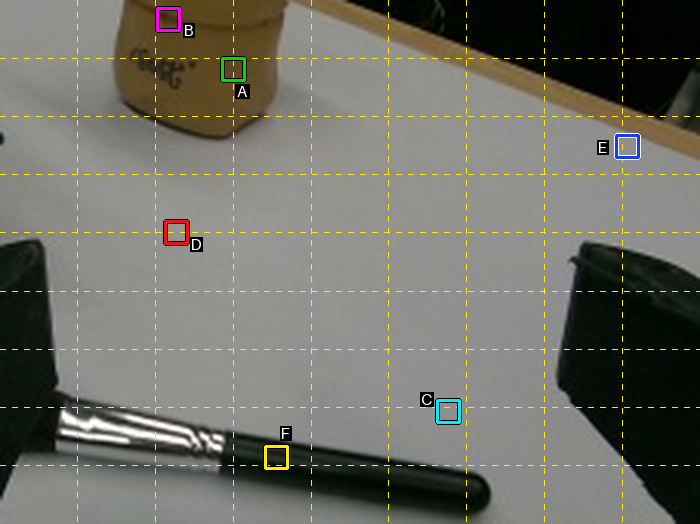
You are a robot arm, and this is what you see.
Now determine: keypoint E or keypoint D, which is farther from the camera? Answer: The more distant is keypoint E.
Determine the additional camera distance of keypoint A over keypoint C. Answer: Estimated 0.086 m.
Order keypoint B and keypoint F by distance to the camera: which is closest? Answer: Keypoint F.
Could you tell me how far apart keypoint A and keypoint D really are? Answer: Around 0.090 m, point to point.
